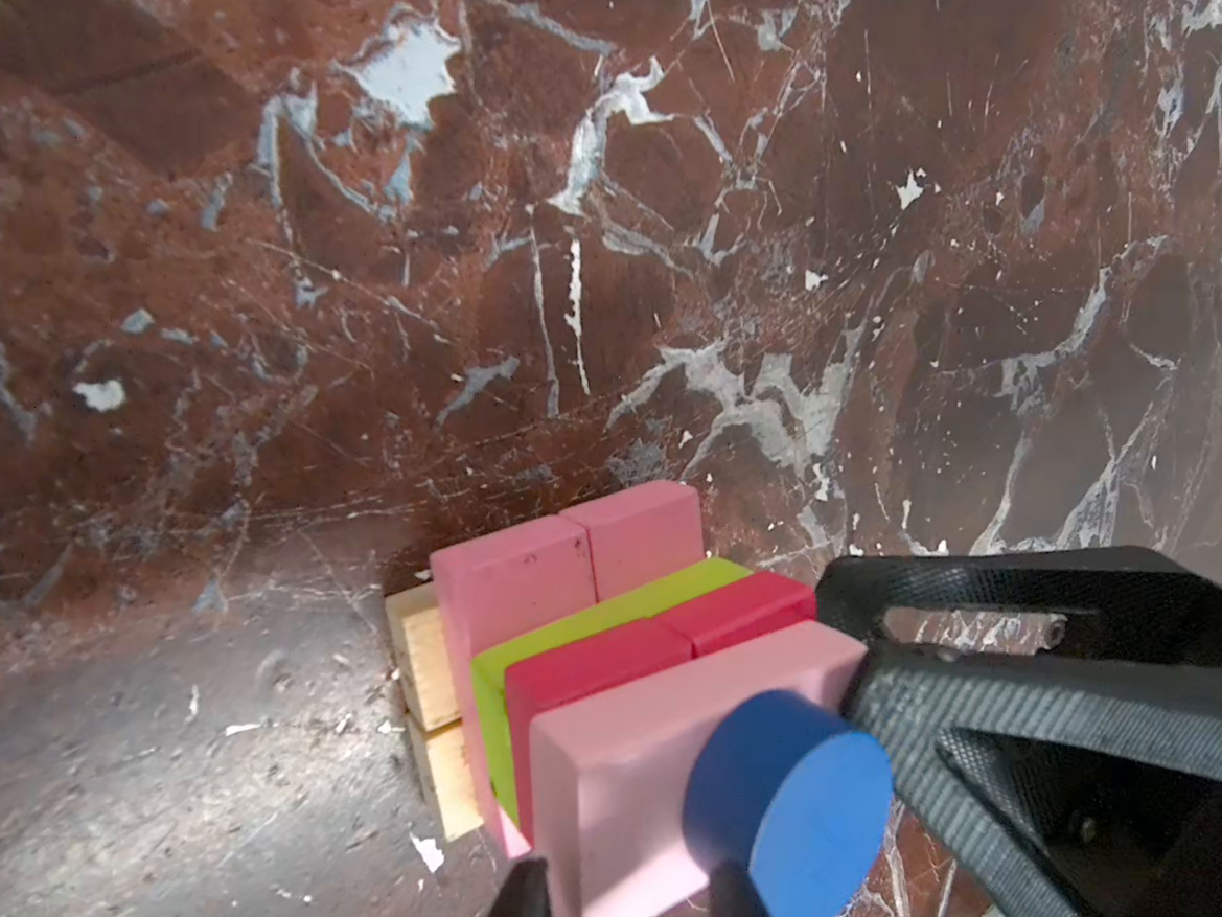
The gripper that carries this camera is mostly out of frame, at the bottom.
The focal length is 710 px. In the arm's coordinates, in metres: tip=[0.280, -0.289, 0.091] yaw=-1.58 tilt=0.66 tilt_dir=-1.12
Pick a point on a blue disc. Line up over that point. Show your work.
Blue disc: at (793, 779)
Spot straight below the gripper: (607, 884)
Gap right in the picture ≈ 0.019 m
Gap up in the picture ≈ 0.017 m
Picture right, in the arm's axes = (cos(yaw), sin(yaw)) = (cos(-1.58), sin(-1.58)) = (-0.009, -1.000)
Picture up, in the arm's axes = (-sin(yaw), cos(yaw)) = (1.000, -0.009)
Move = gap right × picture right + gap up × picture up = 0.019 × (-0.009, -1.000) + 0.017 × (1.000, -0.009) = (0.017, -0.019) m
Goal = tip + move = (0.280, -0.289) + (0.017, -0.019) = (0.297, -0.308) m
Length of the move = √(0.017² + (-0.019)²) = 0.025 m
Lined up already (within 0.02 m)? 0.025 ≥ 0.02, so no
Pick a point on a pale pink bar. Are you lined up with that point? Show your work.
Pale pink bar: at (514, 578)
Spot straight below the gripper: (607, 884)
Gap right in the picture ≈ 0.008 m, ignoring height (the point only appears left of the landing spot because of the viewpoint)
Gap up in the picture ≈ 0.030 m
Picture right, in the arm's axes = (cos(yaw), sin(yaw)) = (cos(-1.58), sin(-1.58)) = (-0.009, -1.000)
Picture up, in the arm's axes = (-sin(yaw), cos(yaw)) = (1.000, -0.009)
Move = gap right × picture right + gap up × picture up = 0.008 × (-0.009, -1.000) + 0.030 × (1.000, -0.009) = (0.030, -0.008) m
Goal = tip + move = (0.280, -0.289) + (0.030, -0.008) = (0.310, -0.297) m
Length of the move = √(0.030² + (-0.008)²) = 0.031 m
Lined up (within 0.02 m)? 0.031 ≥ 0.02, so no
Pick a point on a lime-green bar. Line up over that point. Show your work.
Lime-green bar: at (710, 574)
Spot straight below the gripper: (607, 884)
Gap right in the picture ≈ 0.049 m
Gap up in the picture ≈ 0.026 m
Picture right, in the arm's axes = (cos(yaw), sin(yaw)) = (cos(-1.58), sin(-1.58)) = (-0.009, -1.000)
Picture up, in the arm's axes = (-sin(yaw), cos(yaw)) = (1.000, -0.009)
Move = gap right × picture right + gap up × picture up = 0.049 × (-0.009, -1.000) + 0.026 × (1.000, -0.009) = (0.026, -0.049) m
Goal = tip + move = (0.280, -0.289) + (0.026, -0.049) = (0.306, -0.338) m
Length of the move = √(0.026² + (-0.049)²) = 0.055 m
Lined up already (within 0.02 m)? 0.055 ≥ 0.02, so no
